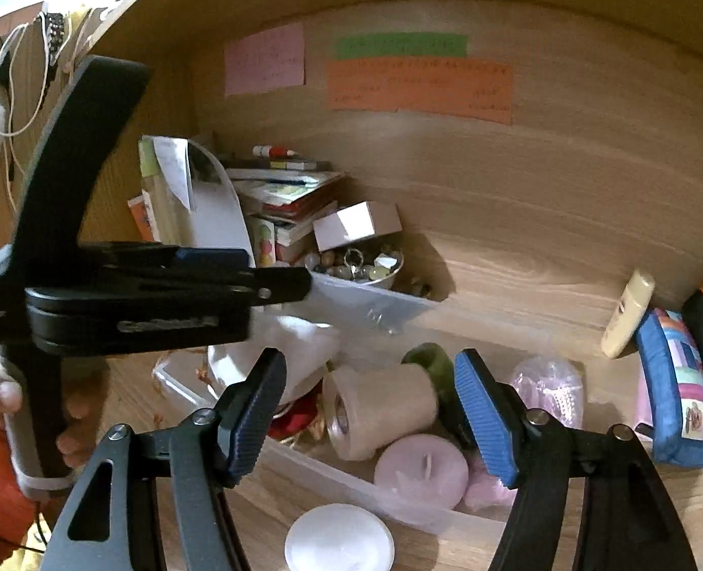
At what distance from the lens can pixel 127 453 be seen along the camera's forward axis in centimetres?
5.5

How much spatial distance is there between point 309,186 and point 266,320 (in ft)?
0.530

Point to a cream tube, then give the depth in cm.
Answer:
[627,313], 22.4 cm

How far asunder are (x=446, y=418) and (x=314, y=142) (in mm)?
333

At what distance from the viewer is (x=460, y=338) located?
251 millimetres

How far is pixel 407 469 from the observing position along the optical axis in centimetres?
16.3

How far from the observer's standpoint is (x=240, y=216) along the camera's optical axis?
0.294 m

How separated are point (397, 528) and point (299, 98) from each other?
1.440 ft

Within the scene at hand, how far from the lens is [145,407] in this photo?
24.4cm

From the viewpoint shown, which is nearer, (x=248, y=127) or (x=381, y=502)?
(x=381, y=502)

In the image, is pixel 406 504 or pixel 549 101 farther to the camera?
pixel 549 101

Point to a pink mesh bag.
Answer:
(549,389)

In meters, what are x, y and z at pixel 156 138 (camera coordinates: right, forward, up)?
(-0.222, 0.274, 0.162)

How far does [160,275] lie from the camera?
96mm

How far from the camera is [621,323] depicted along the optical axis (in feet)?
0.767

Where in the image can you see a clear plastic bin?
[374,308]

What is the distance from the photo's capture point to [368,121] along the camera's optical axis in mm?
313

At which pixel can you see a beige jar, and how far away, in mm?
[384, 409], 186 mm

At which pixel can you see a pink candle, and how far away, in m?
(422, 470), 0.159 m

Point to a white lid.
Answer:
(341, 548)

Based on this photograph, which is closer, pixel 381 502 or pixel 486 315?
pixel 381 502

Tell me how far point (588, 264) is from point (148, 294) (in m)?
0.370

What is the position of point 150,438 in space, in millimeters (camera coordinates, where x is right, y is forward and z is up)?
(-57, 67, -43)
